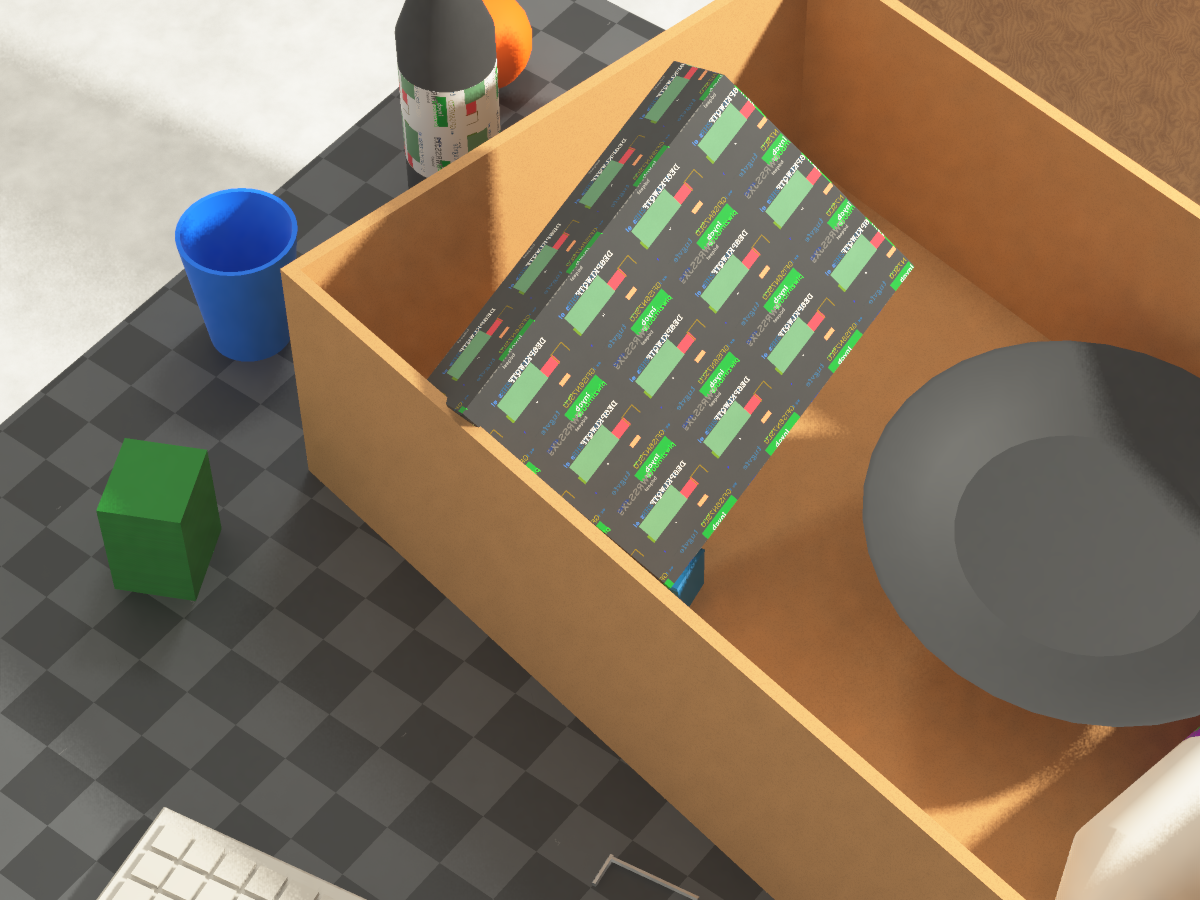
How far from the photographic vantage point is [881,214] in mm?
1774

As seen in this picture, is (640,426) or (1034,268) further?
(1034,268)

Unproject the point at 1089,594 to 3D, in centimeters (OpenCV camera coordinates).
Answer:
(26.0, 7.7, 150.1)

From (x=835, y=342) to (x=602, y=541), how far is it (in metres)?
0.215

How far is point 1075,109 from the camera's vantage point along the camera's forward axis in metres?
2.227

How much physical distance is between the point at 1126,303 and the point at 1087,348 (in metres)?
0.071

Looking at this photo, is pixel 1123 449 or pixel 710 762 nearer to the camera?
pixel 710 762

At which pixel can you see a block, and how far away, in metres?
[159,519], 1.539 metres

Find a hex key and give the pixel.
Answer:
[641,873]

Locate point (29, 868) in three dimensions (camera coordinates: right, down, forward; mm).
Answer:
(-299, 219, 1480)

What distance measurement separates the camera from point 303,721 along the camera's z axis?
5.046 feet

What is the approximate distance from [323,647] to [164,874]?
172mm

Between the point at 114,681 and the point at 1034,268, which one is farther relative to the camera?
the point at 1034,268

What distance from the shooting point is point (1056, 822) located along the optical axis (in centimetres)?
148.8

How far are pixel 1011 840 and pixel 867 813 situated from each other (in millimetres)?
183

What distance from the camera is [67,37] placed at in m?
3.053

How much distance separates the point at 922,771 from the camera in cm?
150.9

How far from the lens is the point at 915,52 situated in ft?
5.433

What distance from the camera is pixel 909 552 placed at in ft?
4.916
